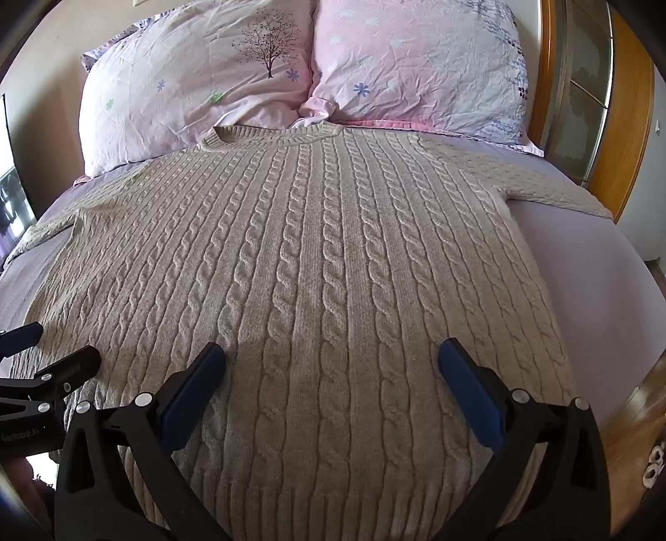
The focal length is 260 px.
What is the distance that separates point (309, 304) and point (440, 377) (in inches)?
3.00

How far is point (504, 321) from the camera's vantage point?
0.402ft

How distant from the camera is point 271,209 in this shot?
200 millimetres

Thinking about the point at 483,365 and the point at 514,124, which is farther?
the point at 514,124

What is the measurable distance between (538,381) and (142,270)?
0.266m

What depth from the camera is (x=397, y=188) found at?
0.732 feet

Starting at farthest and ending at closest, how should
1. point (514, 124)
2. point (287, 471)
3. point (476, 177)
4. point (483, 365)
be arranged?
point (514, 124), point (476, 177), point (483, 365), point (287, 471)

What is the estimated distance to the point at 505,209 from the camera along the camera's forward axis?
0.192 m

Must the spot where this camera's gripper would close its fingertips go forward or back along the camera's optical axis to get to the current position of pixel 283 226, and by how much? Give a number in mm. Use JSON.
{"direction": "forward", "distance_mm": 55}

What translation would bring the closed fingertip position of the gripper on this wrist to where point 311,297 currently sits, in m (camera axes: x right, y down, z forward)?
(-0.012, -0.022, 0.009)

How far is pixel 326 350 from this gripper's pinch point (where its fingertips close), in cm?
1.3

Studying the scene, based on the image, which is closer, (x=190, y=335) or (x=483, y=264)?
(x=190, y=335)

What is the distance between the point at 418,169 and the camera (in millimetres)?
252

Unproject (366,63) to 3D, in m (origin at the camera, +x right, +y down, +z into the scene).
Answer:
(0.054, -0.329, 0.305)

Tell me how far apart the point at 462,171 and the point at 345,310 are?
0.760 feet

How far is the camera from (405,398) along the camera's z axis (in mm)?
100

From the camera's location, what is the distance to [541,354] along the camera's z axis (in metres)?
0.103

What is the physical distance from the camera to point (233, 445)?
84 mm

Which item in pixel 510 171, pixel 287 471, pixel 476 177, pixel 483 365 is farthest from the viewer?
pixel 510 171

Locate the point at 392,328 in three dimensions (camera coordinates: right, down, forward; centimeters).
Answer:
(3.0, 2.9, 12.4)

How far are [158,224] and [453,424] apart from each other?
262 millimetres

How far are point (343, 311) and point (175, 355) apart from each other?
0.093 m

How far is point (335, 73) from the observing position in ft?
1.063

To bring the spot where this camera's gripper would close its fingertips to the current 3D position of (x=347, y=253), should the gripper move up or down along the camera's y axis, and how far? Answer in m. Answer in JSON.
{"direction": "up", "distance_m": 0.048}

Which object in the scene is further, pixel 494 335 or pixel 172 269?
pixel 172 269

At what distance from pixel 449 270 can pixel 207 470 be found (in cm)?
17.0

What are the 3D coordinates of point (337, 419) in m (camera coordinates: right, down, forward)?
(0.002, 0.062, 0.095)
